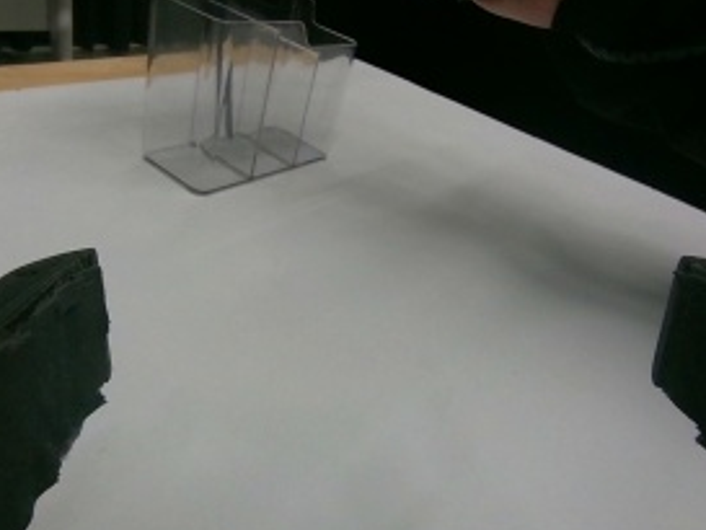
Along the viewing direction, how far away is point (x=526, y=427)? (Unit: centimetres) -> Estimated at 24.5 centimetres.
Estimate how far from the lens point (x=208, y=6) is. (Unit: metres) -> 0.330 metres from the camera.
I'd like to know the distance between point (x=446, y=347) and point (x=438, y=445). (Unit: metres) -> Around 0.061 metres, point to point.
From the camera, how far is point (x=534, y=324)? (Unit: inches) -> About 12.3 inches from the camera.
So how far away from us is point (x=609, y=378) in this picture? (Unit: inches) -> It's 11.4 inches away.
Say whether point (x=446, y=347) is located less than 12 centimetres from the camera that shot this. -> no
